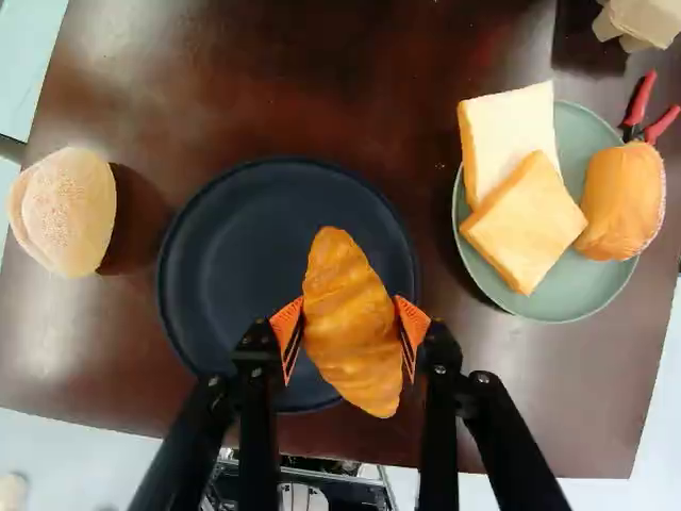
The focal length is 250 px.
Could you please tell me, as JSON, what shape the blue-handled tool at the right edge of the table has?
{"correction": "The tool's handles are red, not blue.", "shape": "two handles spread apart, like pliers or cutters"}
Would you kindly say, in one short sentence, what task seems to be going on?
A robot gripper seems to be moving a croissant to or from a dark plate.
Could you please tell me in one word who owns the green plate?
Unknown
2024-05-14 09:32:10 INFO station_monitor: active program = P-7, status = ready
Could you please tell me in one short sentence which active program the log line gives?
The active program is P-7.
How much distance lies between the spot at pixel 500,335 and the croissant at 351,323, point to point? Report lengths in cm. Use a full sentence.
From the spot at pixel 500,335 to the croissant at 351,323 it is 23.7 centimetres.
